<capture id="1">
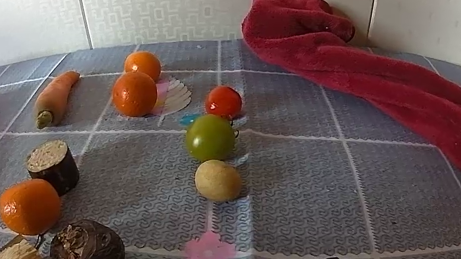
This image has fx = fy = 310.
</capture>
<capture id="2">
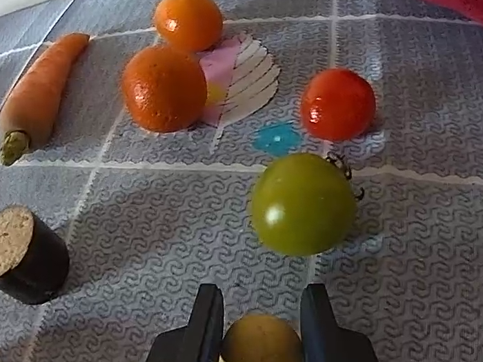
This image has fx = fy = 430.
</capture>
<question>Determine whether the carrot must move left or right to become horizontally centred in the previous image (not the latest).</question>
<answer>right</answer>
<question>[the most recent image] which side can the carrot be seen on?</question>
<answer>left</answer>
